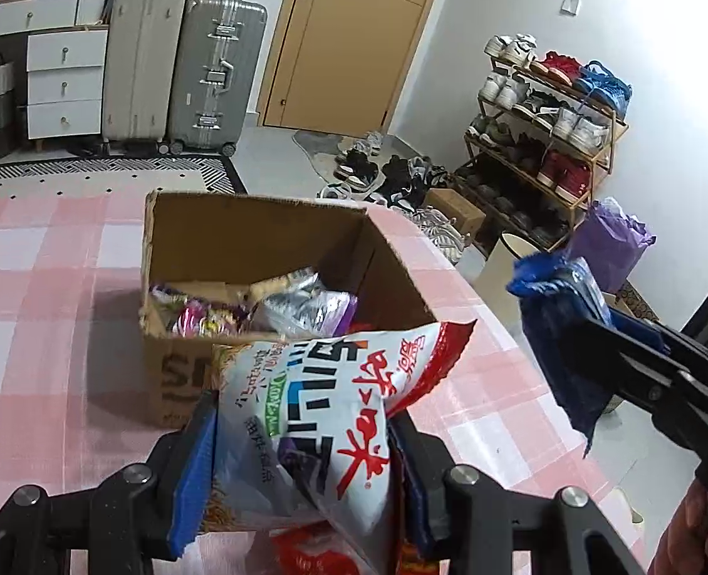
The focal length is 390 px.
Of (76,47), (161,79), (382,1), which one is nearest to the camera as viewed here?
(76,47)

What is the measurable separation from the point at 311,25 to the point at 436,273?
2.479m

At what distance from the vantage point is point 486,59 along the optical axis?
243.0 centimetres

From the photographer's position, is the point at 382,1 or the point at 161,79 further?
the point at 382,1

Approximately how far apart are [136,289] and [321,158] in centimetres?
232.6

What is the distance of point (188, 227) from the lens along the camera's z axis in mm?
359

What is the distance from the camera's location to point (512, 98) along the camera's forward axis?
77.10 inches

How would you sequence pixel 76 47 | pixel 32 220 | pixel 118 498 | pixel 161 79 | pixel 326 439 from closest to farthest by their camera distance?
pixel 118 498
pixel 326 439
pixel 32 220
pixel 76 47
pixel 161 79

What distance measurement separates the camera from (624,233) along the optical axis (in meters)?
1.551

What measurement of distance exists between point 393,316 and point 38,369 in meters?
0.355

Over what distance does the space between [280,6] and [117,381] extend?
2669mm

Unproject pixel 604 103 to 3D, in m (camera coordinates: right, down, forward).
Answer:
(1.348, -0.957, 1.537)

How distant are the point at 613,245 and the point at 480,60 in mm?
1780

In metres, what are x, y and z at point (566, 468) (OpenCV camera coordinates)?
(0.282, 0.225, 0.403)

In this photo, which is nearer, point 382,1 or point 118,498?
point 118,498

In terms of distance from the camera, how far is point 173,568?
0.200 meters

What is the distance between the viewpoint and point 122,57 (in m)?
1.397

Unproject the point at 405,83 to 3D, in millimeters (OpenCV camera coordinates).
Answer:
(494, -1783, 3046)

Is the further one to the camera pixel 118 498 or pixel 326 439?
pixel 326 439

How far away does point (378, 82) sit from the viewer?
2.844 m

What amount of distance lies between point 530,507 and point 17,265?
0.539m

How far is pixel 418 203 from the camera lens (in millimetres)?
2274

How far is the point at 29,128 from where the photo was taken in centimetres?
135.0
